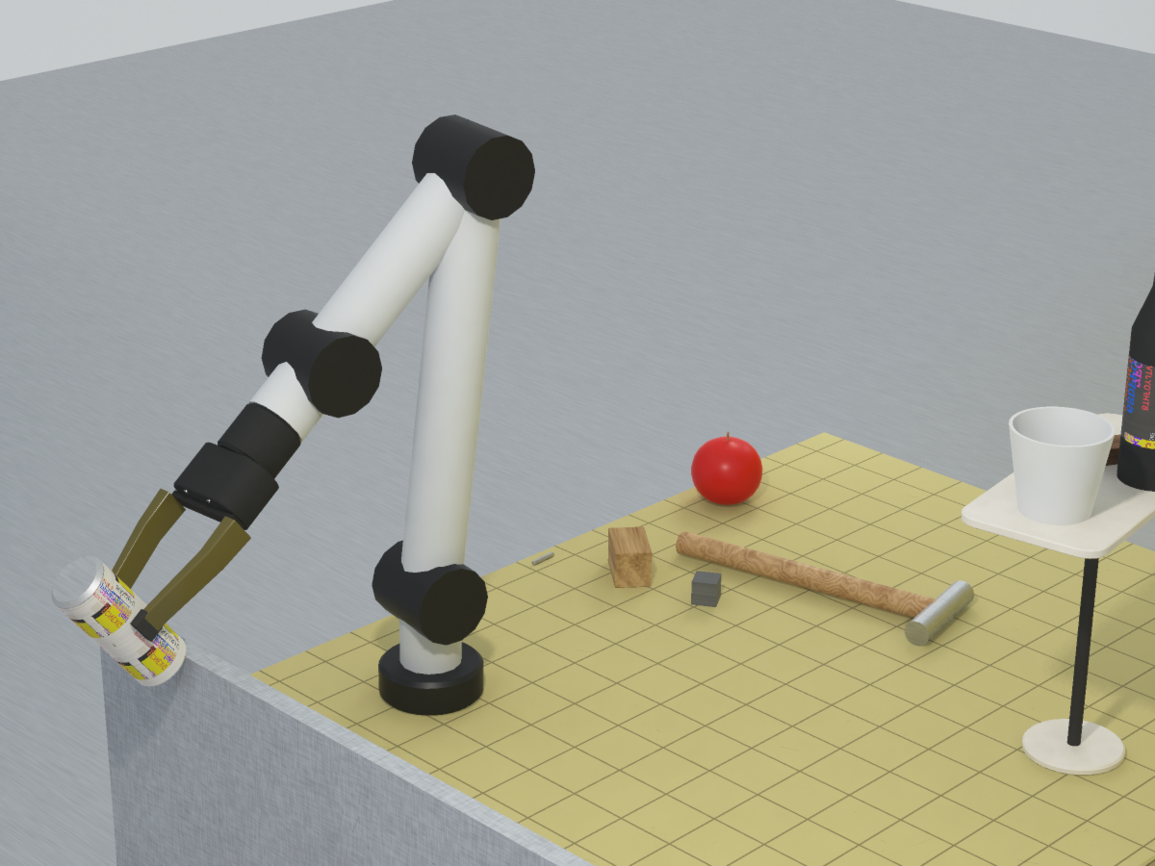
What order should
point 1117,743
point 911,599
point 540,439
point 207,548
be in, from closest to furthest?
point 207,548 → point 1117,743 → point 911,599 → point 540,439

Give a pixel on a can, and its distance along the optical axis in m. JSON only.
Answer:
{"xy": [112, 621], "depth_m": 2.084}

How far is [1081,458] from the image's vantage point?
2.032 metres

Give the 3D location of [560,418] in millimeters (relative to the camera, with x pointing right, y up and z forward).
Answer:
(-33, 29, 4761)

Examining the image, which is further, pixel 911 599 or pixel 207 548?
pixel 911 599

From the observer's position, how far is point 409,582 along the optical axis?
228.6 centimetres

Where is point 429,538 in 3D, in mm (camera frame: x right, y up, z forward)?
(-137, -98, 2272)

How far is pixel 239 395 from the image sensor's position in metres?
4.856

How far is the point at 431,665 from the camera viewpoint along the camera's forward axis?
2318mm

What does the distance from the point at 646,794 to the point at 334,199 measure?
4.014 meters

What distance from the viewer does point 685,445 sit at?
4.639m

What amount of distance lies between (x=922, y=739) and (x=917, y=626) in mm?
189

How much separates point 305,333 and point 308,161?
423.2 cm

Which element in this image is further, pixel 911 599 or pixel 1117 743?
pixel 911 599

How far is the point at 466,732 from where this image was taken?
7.514ft

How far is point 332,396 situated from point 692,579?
0.519 m

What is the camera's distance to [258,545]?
4.226m

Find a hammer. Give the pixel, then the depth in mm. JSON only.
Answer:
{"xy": [836, 584], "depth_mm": 2539}

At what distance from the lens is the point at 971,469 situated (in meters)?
4.547
